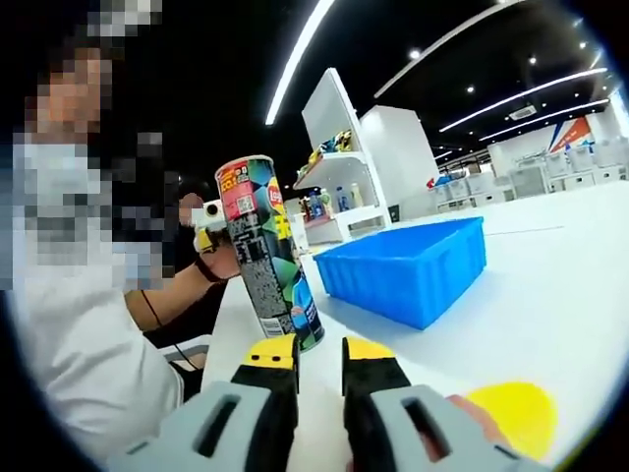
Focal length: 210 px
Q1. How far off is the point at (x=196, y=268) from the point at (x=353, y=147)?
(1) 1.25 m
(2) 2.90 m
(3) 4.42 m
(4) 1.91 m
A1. 1

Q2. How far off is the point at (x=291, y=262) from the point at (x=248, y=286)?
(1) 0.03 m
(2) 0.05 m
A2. 2

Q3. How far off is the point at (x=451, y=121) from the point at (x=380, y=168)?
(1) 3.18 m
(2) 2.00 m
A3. 1

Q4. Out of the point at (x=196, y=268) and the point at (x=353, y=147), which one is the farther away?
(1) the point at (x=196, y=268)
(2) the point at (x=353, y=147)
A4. 2

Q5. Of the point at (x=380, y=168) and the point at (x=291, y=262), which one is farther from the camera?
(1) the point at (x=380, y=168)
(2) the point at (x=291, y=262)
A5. 1

